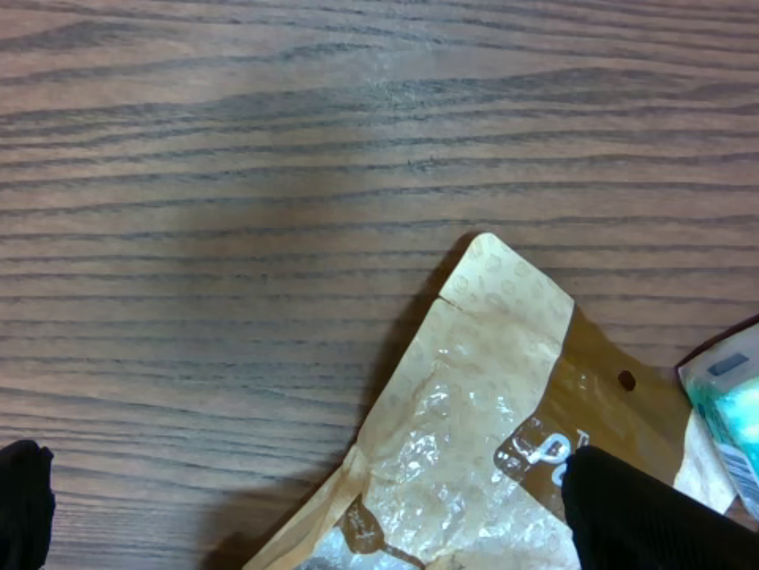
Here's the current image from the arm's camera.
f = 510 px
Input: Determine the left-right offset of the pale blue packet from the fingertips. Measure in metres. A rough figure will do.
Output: right: 0.14
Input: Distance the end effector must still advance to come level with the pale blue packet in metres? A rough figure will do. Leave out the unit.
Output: 0.07
